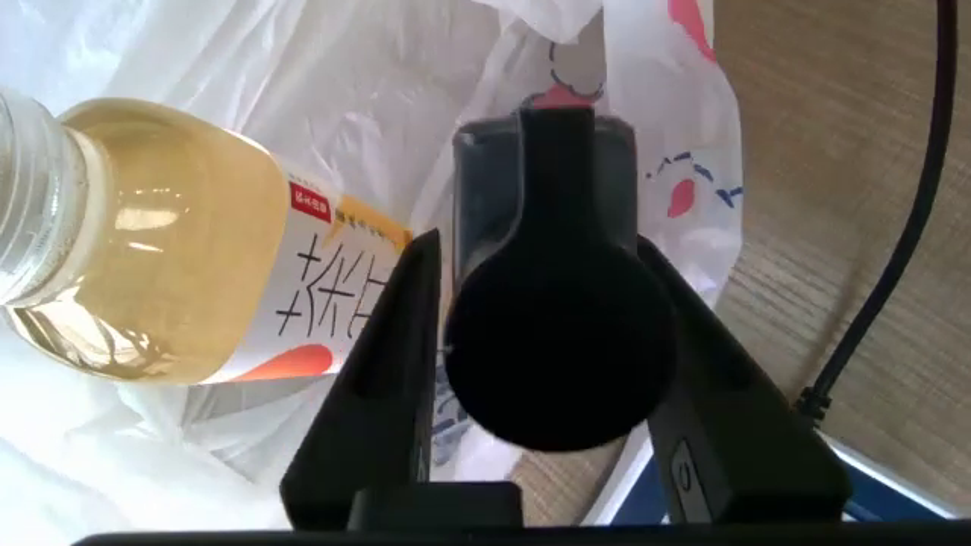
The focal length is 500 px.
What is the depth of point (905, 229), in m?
0.183
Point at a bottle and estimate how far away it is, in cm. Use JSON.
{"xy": [197, 266], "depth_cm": 10.1}
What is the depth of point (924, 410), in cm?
17.2
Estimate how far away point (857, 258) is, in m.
0.186
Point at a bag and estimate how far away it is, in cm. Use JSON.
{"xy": [349, 81], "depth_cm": 23.9}
